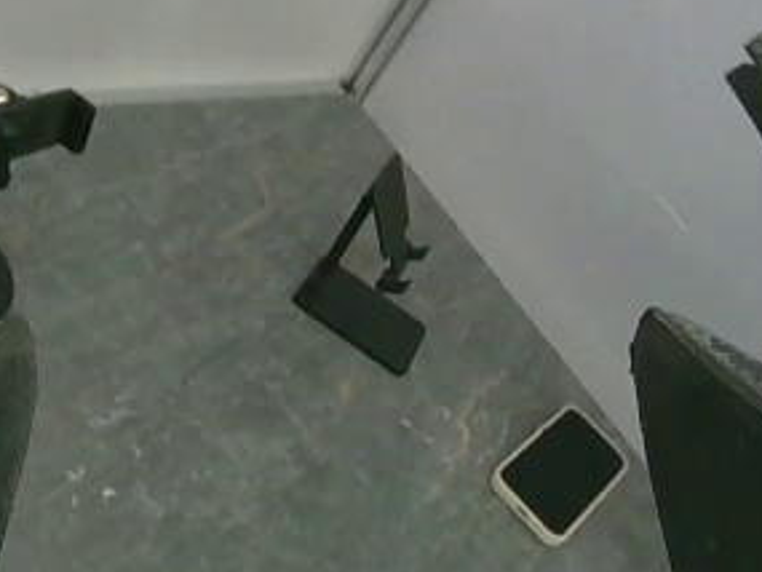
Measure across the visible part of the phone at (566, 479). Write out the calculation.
Actual span ≈ 7.6 cm
Edge pixels: (527, 440), (593, 506)
Span in the image = √((593 - 527)² + (506 - 440)²) = 93 px
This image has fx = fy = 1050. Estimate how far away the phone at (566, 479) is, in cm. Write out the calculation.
Depth = focal length × actual span / span in the image = 1050 × 7.6 / 93 = 85.8 cm
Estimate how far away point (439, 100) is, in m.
1.137
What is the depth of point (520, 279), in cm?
105.9
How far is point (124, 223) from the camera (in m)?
0.850
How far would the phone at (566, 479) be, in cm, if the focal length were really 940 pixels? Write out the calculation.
Depth = focal length × actual span / span in the image = 940 × 7.6 / 93 = 76.8 cm
